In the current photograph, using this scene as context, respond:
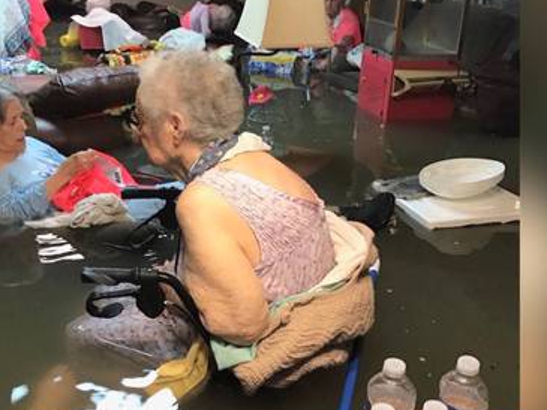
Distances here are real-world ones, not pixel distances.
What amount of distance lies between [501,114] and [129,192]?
246cm

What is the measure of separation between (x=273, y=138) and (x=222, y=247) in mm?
2325

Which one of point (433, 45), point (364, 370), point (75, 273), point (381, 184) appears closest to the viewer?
point (364, 370)

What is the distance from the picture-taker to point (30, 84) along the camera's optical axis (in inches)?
120

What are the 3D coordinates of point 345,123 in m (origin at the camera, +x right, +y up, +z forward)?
(0.43, 0.49, 4.13)

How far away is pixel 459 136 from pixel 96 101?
2.08 meters

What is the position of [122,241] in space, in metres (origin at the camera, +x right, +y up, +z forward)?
(-0.58, -0.14, 2.52)

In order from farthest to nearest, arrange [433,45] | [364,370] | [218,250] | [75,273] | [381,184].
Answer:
[433,45] > [381,184] > [75,273] > [364,370] > [218,250]

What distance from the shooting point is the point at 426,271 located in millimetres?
2482

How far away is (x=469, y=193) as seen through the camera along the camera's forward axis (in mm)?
2933

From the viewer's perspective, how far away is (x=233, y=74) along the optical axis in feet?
5.66

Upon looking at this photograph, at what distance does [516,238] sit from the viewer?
2738 millimetres

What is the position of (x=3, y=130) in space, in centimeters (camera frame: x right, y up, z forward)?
(-101, 28, 245)

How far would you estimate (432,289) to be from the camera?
2.37 meters

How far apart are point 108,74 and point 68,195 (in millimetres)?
889

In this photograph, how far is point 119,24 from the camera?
533 cm

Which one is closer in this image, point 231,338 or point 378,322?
point 231,338

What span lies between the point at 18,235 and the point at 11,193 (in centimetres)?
17

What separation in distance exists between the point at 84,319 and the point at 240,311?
0.71 m

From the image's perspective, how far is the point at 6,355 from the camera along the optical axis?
6.18 ft

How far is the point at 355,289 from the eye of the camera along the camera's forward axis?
181 centimetres

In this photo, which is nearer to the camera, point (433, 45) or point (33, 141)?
point (33, 141)
